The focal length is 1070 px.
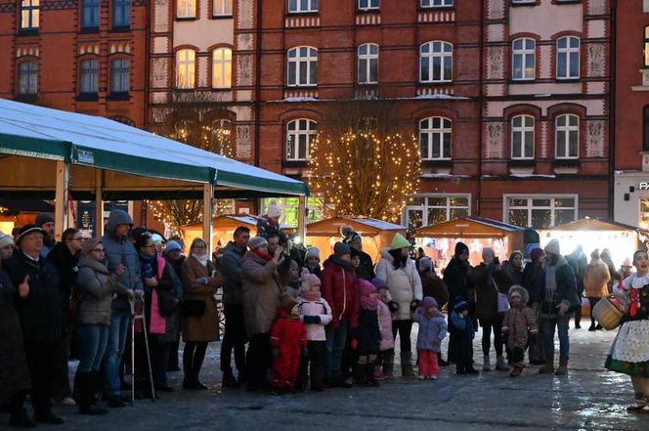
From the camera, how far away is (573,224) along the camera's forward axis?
28.2m

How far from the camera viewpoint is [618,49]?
124 ft

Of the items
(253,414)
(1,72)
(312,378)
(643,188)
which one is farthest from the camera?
(1,72)

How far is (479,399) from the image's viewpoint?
11.4m

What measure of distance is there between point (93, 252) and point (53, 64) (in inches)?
1392

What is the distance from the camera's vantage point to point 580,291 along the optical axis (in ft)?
57.7

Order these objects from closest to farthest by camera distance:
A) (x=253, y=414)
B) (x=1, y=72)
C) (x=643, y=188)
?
(x=253, y=414) → (x=643, y=188) → (x=1, y=72)

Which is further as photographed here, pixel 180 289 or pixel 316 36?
pixel 316 36

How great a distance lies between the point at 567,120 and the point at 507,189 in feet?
10.7

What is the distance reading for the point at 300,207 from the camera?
57.4 ft

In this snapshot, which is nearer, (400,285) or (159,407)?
(159,407)

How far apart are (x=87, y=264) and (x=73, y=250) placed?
408 millimetres

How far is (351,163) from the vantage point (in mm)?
36656

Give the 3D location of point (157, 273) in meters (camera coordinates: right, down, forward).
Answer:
(-1.72, 0.60, 11.05)

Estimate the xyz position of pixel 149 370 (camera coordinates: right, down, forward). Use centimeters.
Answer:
(-176, 156, 1072)

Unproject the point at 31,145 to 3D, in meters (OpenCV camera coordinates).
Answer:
(-2.98, -0.72, 10.88)

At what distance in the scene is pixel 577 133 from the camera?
38.6 m

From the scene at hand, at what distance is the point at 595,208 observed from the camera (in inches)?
1499

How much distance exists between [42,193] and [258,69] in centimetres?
2286

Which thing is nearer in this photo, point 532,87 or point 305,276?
point 305,276

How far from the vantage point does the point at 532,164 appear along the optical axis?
3884cm

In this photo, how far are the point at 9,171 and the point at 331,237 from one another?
13765mm

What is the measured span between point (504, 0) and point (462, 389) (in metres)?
29.0
